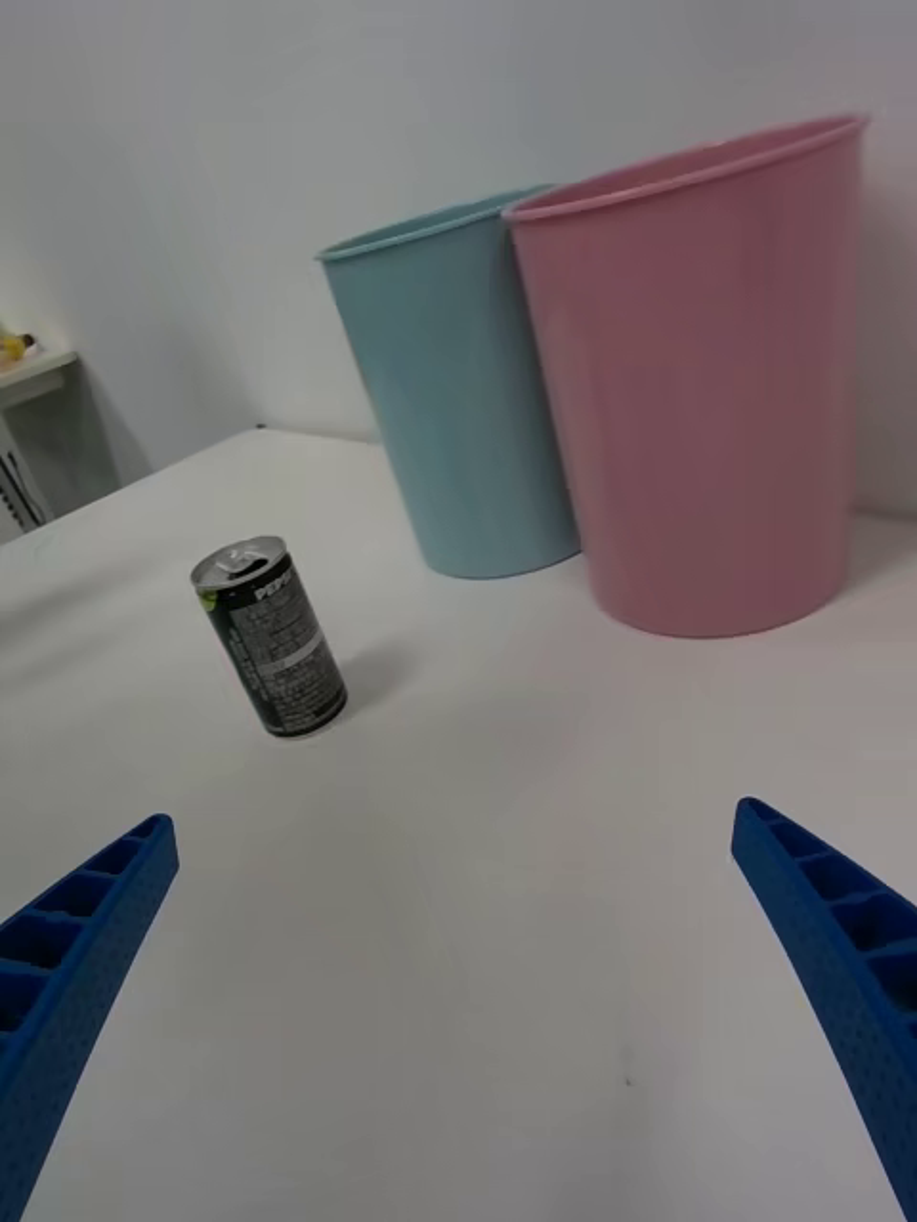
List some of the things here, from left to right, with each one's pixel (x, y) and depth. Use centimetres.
black soda can: [253, 594], 37.4 cm
light blue trash bin: [432, 308], 42.4 cm
pink trash bin: [692, 310], 31.4 cm

